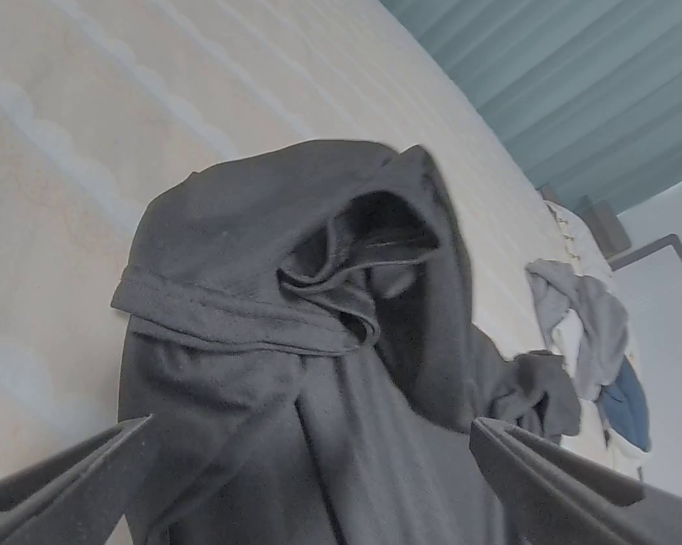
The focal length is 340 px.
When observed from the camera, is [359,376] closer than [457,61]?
Yes

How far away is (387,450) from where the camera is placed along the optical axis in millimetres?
161

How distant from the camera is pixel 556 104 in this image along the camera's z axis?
1.211 m

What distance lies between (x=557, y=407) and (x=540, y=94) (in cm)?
139.1

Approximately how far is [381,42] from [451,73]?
2.798 feet

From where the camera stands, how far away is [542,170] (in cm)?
143.9

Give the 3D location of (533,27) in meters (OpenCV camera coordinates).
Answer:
(0.757, -0.923, 1.031)

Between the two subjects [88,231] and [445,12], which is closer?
[88,231]

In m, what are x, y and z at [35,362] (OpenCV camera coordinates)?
(-0.096, 0.030, 0.081)

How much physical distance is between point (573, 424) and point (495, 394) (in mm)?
162

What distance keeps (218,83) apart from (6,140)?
0.137m

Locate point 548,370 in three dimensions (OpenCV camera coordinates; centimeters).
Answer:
(21.4, 10.0, 31.5)

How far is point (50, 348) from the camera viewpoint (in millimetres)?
86

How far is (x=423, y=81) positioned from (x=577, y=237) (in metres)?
0.857

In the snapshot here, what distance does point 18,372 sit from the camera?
7.6 centimetres

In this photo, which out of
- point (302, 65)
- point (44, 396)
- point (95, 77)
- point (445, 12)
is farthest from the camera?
point (445, 12)

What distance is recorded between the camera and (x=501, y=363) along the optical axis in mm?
286

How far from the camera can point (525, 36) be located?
1.061m

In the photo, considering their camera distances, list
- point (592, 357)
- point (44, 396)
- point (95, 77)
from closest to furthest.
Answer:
point (44, 396) < point (95, 77) < point (592, 357)

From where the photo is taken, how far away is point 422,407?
0.188 m

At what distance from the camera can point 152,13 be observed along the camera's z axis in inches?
7.00

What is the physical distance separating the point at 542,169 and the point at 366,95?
1.436 meters
